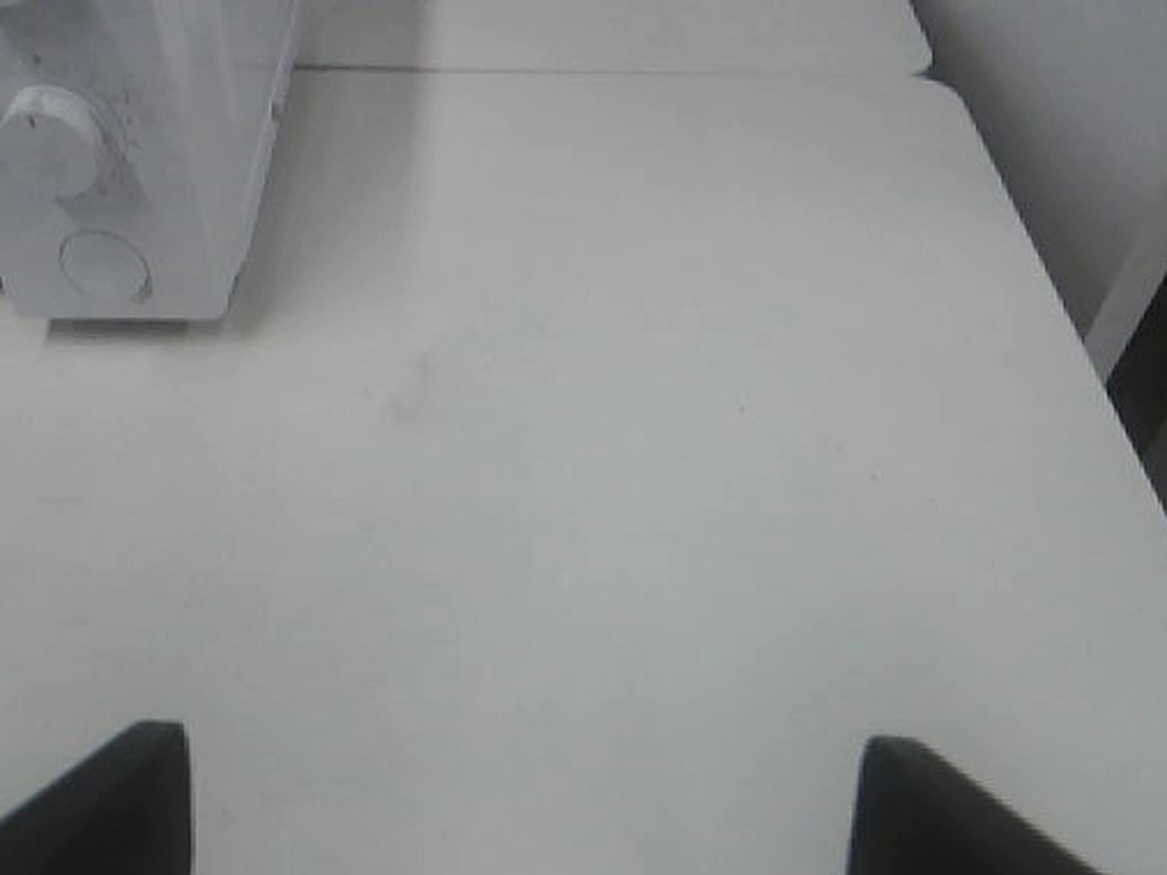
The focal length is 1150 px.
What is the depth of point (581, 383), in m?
0.513
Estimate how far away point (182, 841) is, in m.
0.114
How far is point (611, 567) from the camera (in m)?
0.447
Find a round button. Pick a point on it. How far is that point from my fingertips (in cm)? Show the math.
Where the fingertips would meet: pixel (536, 809), depth ≈ 12.0 cm
Round button: pixel (51, 137), depth ≈ 42.6 cm
Ahead = object depth - fingertip depth = 42.6 - 12.0 = 30.6 cm
Right of the fingertips ≈ -17.7 cm
Down from the fingertips ≈ -16.8 cm
Total distance = √(ahead² + right² + down²) = √(30.6² + (-17.7)² + (-16.8)²) = 39.1 cm
